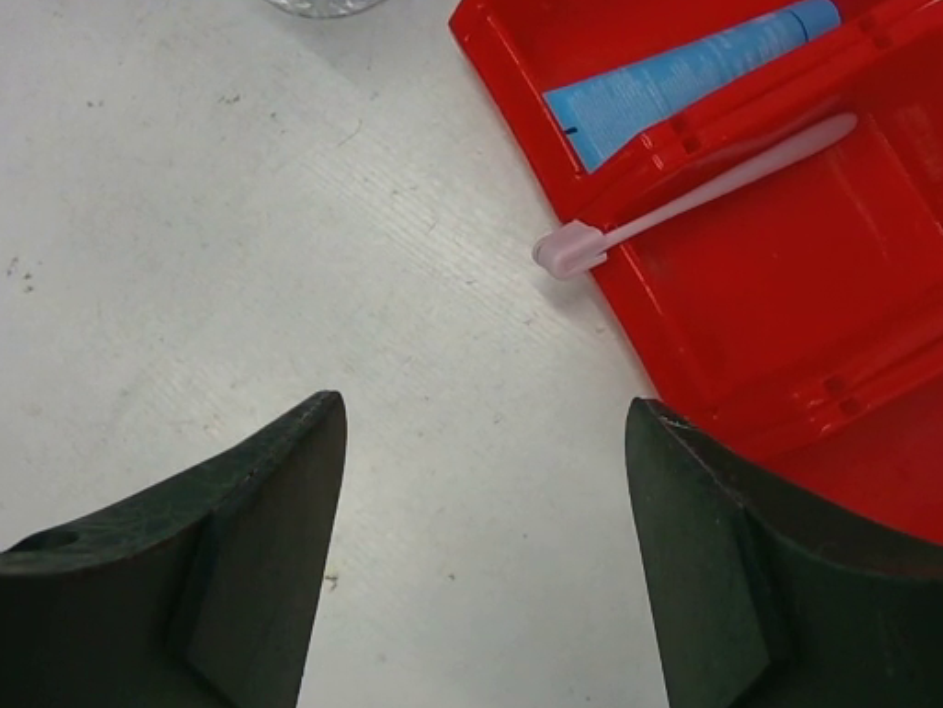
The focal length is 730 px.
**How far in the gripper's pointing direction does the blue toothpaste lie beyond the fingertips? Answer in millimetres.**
223

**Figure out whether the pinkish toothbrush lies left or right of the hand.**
right

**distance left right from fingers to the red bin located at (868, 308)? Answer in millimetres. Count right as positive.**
187

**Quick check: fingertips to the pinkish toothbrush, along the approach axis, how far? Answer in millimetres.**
178

